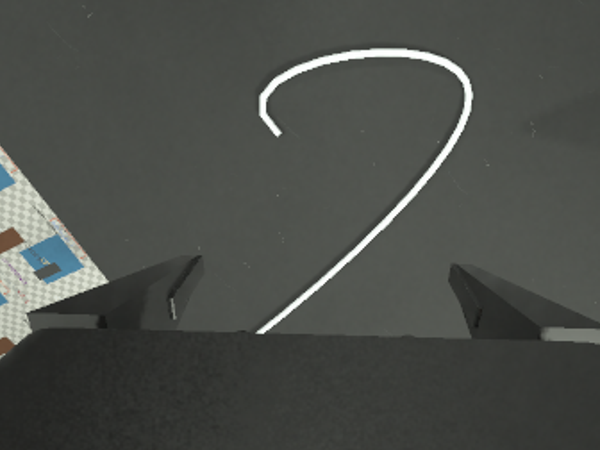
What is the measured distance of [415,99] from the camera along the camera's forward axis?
1.000 ft

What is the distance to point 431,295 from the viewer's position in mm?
384

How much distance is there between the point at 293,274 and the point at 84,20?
0.29 meters

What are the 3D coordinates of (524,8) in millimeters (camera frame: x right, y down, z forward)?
(189, -182, 267)

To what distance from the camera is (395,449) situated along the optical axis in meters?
0.05

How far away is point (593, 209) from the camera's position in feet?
1.08

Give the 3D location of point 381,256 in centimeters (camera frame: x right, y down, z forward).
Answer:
(8.9, 3.3, 37.1)

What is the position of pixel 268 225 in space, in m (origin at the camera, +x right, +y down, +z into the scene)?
(-0.029, 0.000, 0.369)

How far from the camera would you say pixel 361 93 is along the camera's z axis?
30.8 cm

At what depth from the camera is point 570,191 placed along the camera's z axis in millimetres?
324

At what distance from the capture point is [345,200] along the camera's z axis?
0.35m

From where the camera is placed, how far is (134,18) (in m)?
0.30

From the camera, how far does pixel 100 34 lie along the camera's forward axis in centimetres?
31.2
